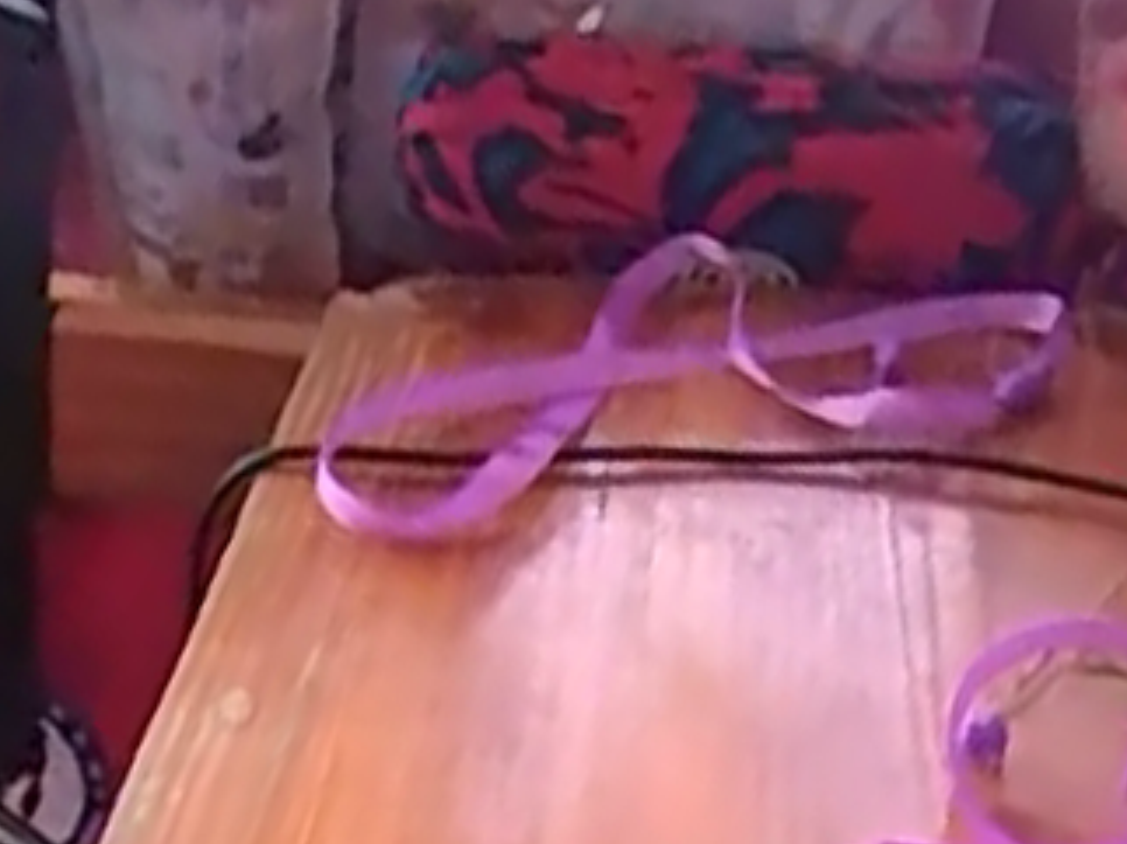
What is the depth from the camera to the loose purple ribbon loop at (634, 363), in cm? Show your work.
Opposite edges: (315, 453), (1066, 311)
Actual size parallel to the image plane ≈ 18.4 cm
Size in pixels = √((1066 - 315)² + (453 - 311)²) = 764 px
Focal length ≈ 2130 px
Depth = focal length × actual size / size in pixels = 2130 × 18.4 / 764 = 51.3 cm
